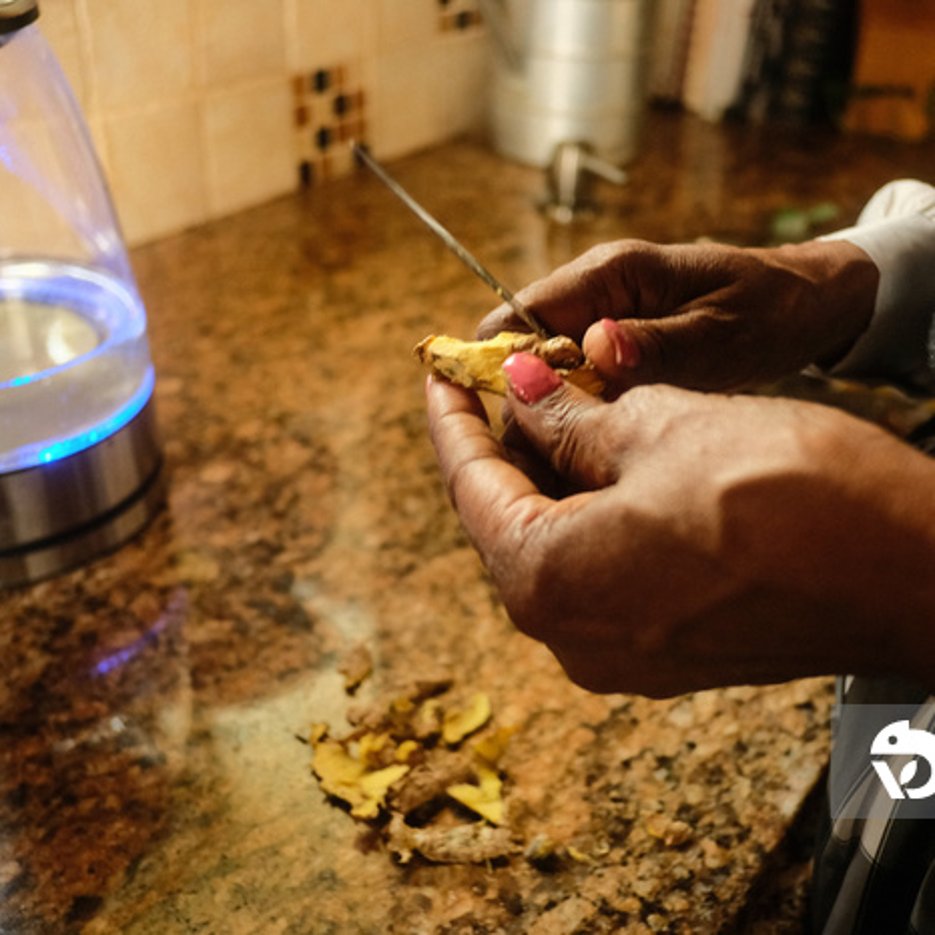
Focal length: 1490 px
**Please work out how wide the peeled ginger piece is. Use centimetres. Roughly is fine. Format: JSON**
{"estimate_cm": 2}

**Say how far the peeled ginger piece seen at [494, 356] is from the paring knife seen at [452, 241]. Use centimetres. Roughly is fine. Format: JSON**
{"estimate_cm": 4}

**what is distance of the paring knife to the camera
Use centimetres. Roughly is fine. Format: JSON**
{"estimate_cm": 48}

